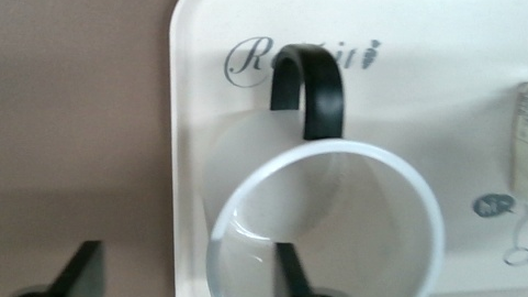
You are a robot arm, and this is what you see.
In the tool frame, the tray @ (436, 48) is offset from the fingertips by 13.6 cm to the right, 9.2 cm up and 8.4 cm forward.
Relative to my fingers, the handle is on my right.
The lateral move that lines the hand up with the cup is 5.0 cm to the right.
